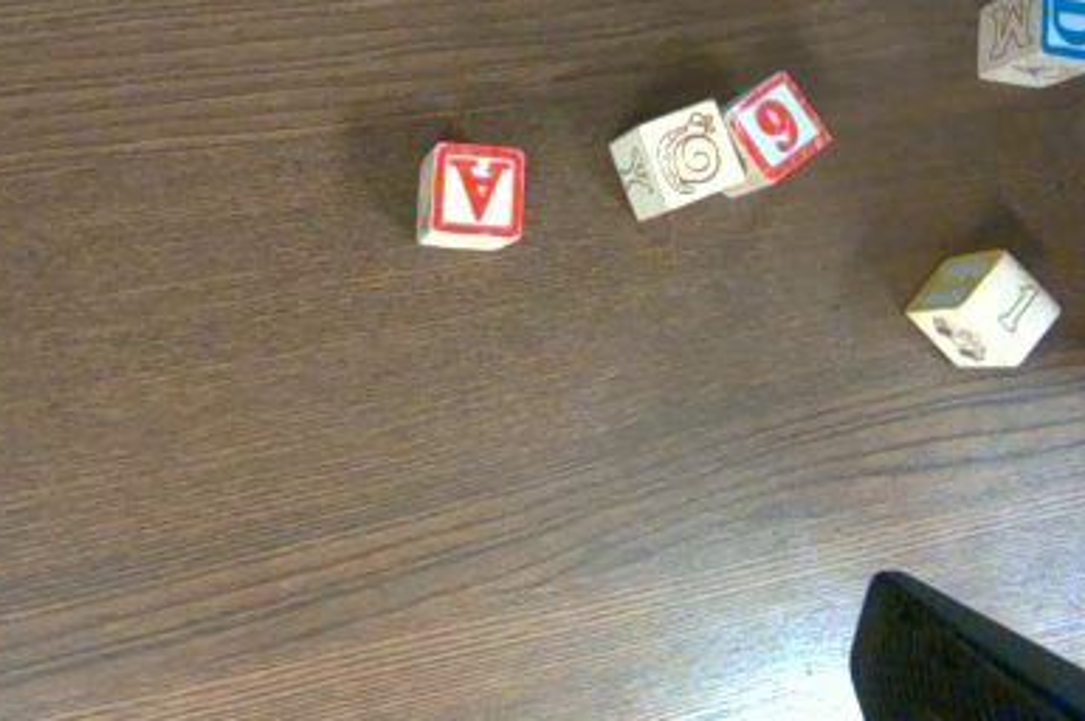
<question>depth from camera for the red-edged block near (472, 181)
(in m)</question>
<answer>Roughly 0.294 m.</answer>
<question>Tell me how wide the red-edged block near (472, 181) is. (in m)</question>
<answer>Something like 0.033 m.</answer>
